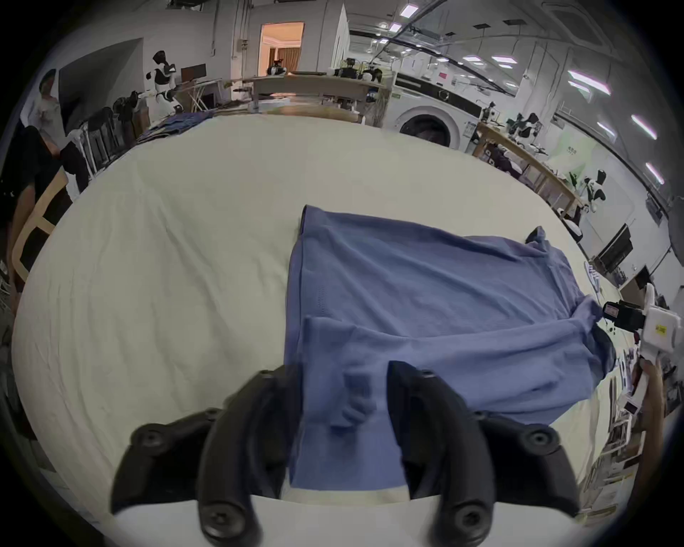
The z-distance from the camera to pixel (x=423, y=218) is 290 mm.
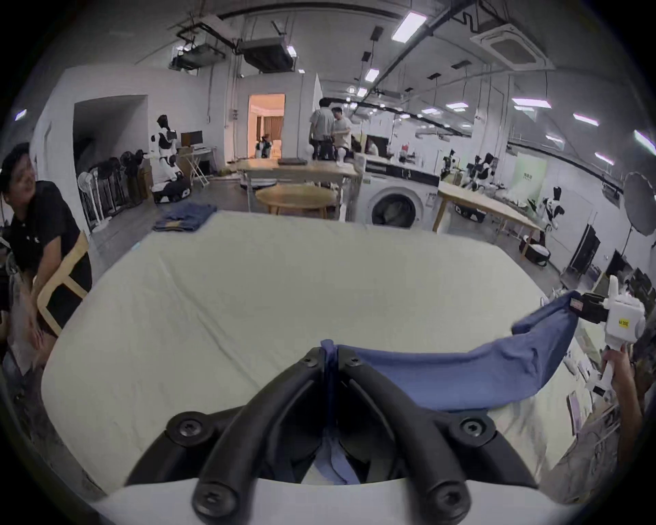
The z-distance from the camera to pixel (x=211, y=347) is 323 mm.
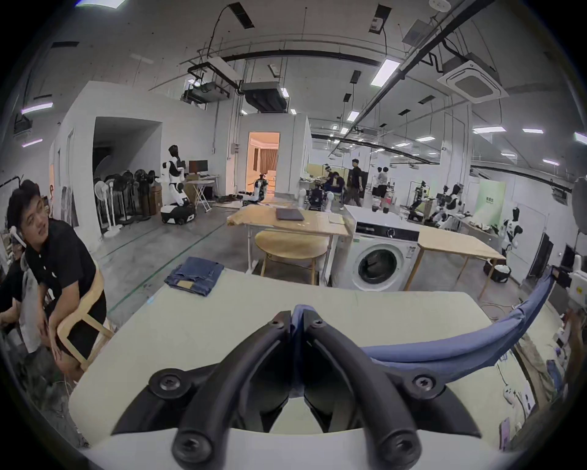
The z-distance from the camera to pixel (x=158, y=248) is 2110 mm.
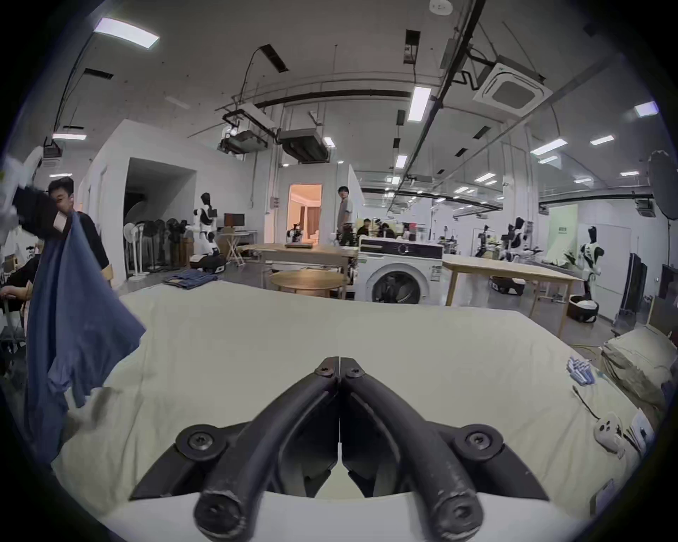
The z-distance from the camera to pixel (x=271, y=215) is 6030 mm.
